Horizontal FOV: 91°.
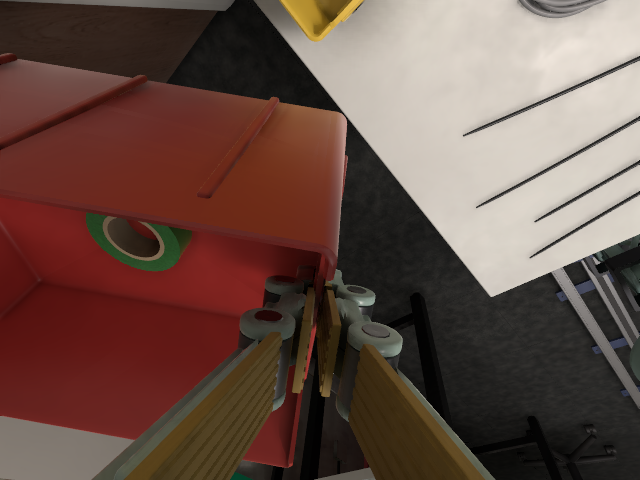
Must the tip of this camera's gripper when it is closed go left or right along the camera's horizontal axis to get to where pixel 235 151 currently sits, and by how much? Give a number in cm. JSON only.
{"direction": "left", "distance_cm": 2.7}

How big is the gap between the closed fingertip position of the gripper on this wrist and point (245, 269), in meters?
0.08

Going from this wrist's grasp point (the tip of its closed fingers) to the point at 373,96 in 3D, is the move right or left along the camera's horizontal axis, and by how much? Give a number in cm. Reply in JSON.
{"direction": "right", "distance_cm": 4.9}

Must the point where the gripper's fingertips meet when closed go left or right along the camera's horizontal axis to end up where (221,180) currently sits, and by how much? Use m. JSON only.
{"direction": "left", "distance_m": 0.028}

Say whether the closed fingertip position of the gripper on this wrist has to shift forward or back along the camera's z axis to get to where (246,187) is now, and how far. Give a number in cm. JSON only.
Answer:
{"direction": "back", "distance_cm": 10.1}

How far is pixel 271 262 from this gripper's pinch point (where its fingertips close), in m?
0.06

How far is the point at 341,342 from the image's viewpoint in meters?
0.14

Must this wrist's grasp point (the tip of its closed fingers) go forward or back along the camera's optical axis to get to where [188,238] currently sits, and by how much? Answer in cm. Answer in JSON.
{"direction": "forward", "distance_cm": 2.7}

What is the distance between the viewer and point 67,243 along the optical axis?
252mm

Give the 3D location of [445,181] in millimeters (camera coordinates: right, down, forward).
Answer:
(124, -58, 314)

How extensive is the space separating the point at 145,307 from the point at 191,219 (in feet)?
0.80

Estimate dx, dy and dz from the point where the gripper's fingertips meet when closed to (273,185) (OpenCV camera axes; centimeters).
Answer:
(-1.2, -5.4, -9.8)

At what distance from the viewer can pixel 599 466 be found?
221.3 cm

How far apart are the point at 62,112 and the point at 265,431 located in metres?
0.22

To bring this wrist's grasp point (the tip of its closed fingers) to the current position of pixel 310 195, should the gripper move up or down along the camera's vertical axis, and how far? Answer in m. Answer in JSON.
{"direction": "up", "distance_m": 0.051}

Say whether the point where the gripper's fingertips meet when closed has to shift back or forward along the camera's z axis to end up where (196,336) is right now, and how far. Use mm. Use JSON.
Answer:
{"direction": "forward", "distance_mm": 70}

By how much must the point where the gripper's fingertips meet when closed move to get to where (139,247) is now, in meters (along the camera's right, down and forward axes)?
(-0.128, -0.032, 0.032)

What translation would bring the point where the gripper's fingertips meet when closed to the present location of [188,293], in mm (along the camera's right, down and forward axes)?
(-112, 9, 79)

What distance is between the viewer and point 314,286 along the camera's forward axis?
0.17 meters

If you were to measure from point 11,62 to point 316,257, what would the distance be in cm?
19.5
